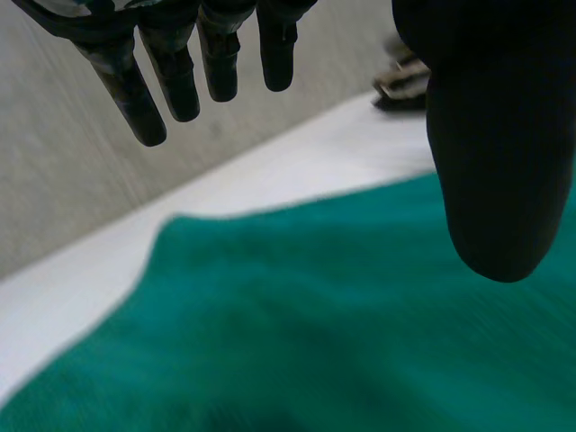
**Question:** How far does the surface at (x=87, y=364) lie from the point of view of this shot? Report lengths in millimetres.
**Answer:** 286 millimeters

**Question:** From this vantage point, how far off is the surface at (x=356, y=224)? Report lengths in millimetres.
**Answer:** 326 millimeters

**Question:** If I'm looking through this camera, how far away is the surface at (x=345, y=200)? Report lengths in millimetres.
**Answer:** 379 millimeters

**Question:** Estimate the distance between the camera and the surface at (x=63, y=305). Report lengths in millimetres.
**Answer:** 402 millimeters

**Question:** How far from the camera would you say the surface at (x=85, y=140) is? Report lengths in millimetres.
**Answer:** 608 millimeters

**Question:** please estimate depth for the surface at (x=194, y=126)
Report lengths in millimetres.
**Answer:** 717 millimeters

